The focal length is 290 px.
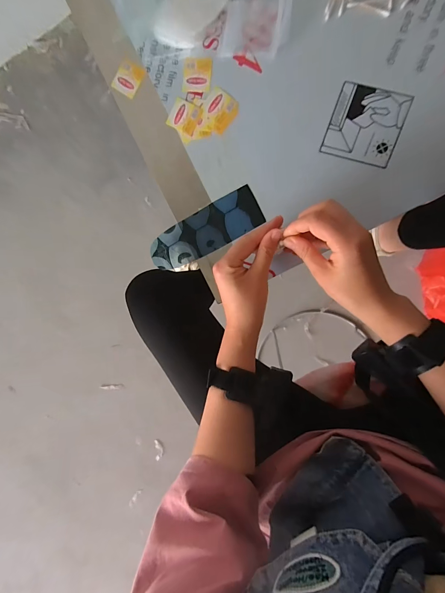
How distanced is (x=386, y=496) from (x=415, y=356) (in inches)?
5.66

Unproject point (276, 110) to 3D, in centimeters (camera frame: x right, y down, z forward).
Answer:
(7.6, -26.0, 40.1)

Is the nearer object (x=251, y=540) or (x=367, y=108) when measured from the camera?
(x=251, y=540)

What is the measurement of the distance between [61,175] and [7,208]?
206 mm

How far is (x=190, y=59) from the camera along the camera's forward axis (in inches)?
15.76

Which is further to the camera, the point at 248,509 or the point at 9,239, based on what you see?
the point at 9,239

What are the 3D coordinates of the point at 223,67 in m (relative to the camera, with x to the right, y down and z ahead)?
(0.002, -0.315, 0.395)

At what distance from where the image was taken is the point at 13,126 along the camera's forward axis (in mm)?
921

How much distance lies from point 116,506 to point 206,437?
0.952 meters

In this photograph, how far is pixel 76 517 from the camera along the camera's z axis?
991 mm

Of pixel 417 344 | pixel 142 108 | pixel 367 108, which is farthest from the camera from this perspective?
pixel 142 108

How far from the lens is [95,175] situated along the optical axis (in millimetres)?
938

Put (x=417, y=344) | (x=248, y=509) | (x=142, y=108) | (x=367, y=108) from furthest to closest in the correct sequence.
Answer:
(x=142, y=108) → (x=367, y=108) → (x=248, y=509) → (x=417, y=344)

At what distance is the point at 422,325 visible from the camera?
282 millimetres

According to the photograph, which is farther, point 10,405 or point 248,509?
point 10,405

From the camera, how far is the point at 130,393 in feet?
3.217

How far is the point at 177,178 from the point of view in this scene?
419 mm

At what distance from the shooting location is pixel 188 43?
39.6 cm

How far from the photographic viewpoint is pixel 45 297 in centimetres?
96.1

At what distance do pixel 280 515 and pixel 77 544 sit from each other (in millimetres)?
1071

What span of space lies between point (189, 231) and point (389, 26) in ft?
1.192

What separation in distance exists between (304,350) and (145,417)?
0.574 meters

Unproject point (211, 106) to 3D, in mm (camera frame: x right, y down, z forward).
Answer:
(-15, -266, 401)
